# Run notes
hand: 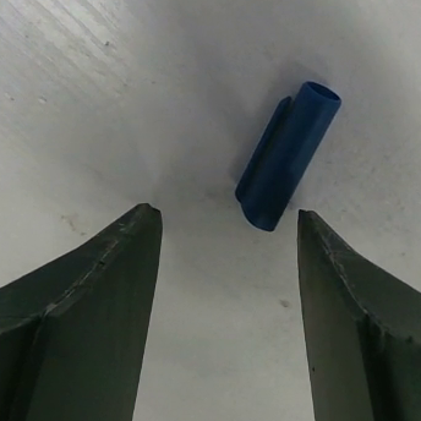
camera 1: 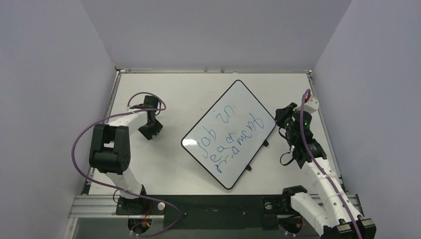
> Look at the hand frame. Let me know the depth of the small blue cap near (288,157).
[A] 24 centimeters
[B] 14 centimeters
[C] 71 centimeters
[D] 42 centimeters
B
